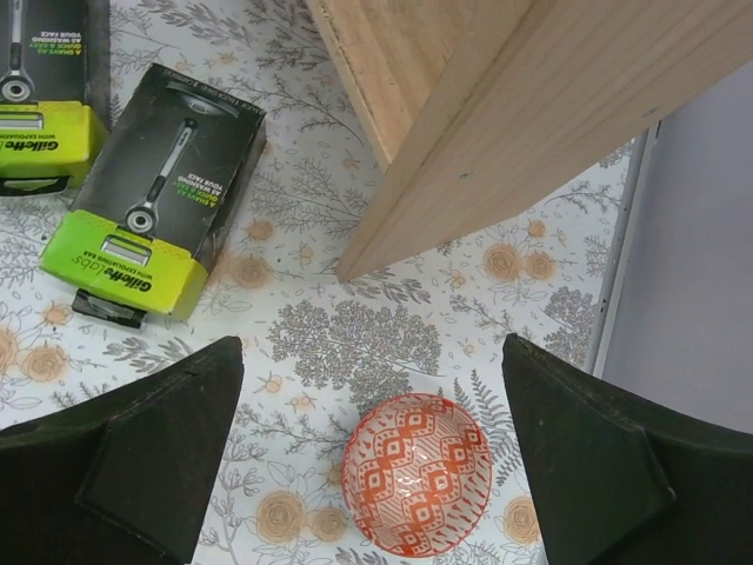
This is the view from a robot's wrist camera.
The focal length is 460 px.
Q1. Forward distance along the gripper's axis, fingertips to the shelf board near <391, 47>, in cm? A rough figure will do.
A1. ~15 centimetres

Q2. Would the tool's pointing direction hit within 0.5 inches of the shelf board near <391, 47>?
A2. no

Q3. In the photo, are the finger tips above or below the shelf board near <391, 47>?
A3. below

